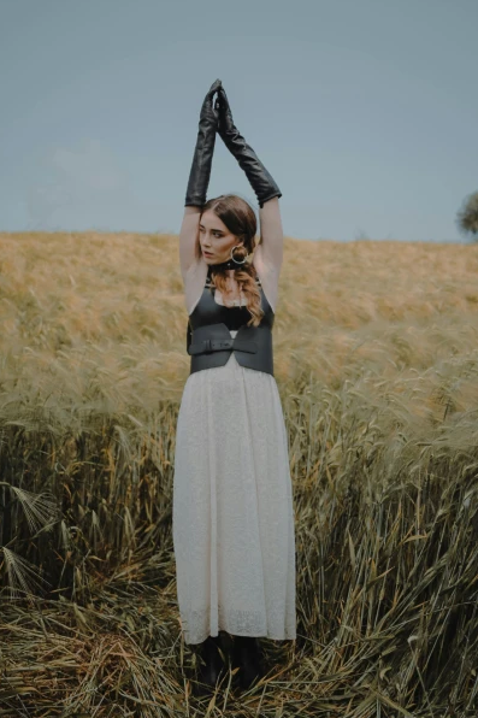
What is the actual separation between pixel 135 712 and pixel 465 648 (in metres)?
1.07

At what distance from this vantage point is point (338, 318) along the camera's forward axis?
570 centimetres

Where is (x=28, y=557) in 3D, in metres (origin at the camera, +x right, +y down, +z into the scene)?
(-0.89, 0.83, 3.11)

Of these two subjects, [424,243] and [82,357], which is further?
[424,243]

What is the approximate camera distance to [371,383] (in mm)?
3439

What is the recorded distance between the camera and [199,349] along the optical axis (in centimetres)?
233

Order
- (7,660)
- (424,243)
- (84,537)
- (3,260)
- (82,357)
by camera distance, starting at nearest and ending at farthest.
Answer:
(7,660) < (84,537) < (82,357) < (3,260) < (424,243)

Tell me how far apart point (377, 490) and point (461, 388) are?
24.9 inches

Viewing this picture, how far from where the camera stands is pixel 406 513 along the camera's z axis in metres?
2.49

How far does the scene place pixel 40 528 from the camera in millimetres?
3094

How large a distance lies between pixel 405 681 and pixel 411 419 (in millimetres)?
857

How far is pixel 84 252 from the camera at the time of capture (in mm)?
9952

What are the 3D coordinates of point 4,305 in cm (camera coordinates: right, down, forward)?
(-179, -41, 554)

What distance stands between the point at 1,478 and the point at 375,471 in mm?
1566

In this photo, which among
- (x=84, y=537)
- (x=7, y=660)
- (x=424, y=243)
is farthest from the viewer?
(x=424, y=243)

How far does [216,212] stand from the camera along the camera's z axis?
2.29 meters

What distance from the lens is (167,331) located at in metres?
4.86

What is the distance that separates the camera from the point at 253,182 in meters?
2.35

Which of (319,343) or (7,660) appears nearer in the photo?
(7,660)

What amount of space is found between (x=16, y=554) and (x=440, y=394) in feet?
6.04

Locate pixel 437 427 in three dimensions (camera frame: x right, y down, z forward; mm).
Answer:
(709, 242, 2591)

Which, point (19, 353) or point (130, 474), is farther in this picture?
point (19, 353)

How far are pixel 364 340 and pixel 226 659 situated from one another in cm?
190
